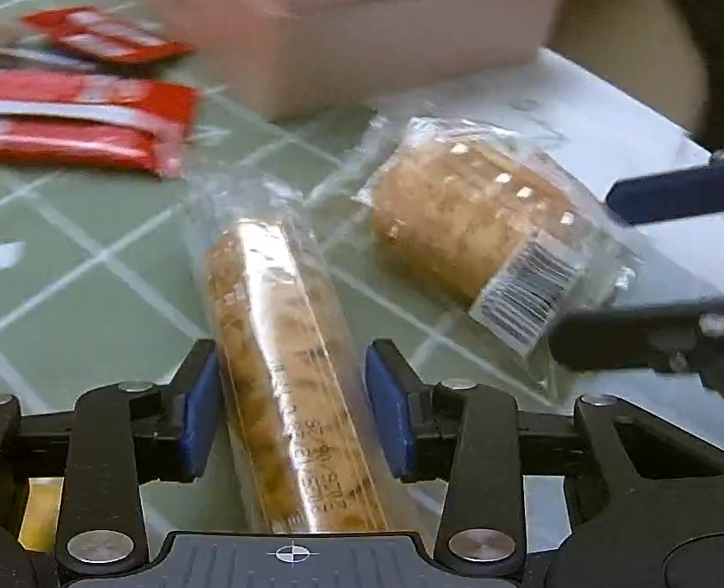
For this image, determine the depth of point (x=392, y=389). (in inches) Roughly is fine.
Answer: 5
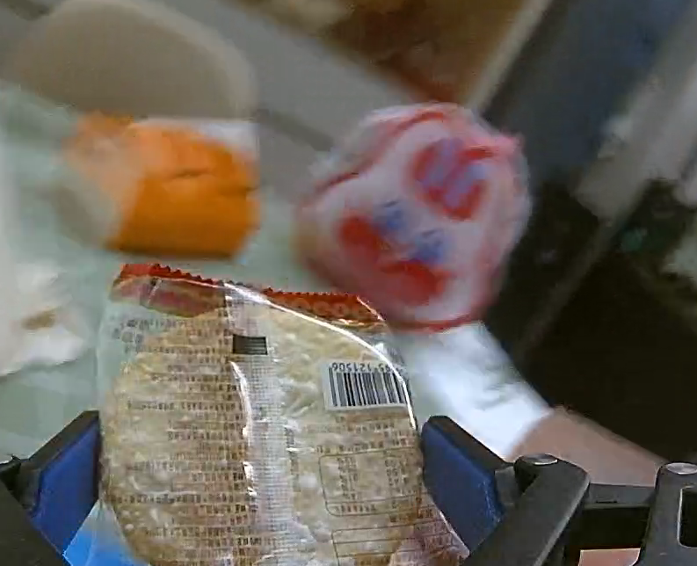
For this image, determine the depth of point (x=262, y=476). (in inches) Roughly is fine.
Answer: 5
